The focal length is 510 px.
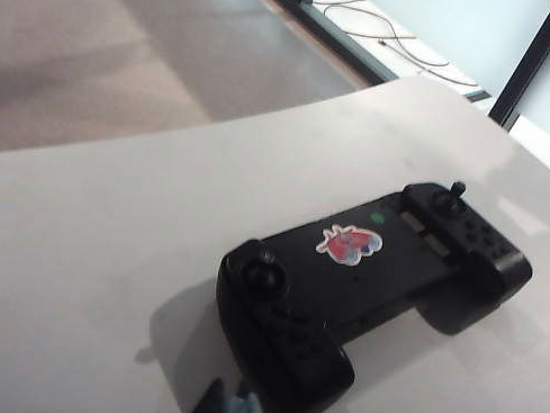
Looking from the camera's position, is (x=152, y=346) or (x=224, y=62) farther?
(x=224, y=62)

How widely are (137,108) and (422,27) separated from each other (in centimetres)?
98.6

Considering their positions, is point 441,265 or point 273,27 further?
point 273,27

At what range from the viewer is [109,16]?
188.9 centimetres

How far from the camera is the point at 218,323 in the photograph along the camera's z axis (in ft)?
1.05

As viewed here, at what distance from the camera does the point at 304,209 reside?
0.41 meters

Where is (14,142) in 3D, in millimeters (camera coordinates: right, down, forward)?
(-683, -168, 1344)

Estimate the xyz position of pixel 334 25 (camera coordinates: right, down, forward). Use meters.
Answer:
(0.251, -0.762, 2.132)

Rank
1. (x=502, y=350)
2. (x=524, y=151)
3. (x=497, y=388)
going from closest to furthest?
(x=497, y=388), (x=502, y=350), (x=524, y=151)

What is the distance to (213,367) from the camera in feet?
0.98

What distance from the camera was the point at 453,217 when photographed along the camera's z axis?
0.38m

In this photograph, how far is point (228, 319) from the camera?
0.30 m

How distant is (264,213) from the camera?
39.6 centimetres

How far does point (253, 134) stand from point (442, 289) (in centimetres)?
20.9

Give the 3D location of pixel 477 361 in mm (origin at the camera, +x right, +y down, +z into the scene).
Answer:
(135, 104, 345)

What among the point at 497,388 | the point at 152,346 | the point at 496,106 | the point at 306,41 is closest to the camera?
the point at 152,346

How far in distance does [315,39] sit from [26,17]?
1086mm

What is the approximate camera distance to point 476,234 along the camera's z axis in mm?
371

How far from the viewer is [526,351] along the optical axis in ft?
1.18

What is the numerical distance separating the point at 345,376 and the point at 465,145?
0.34 meters

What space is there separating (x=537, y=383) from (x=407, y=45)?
2030 millimetres

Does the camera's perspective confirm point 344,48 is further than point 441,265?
Yes

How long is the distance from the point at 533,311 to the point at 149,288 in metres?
0.28
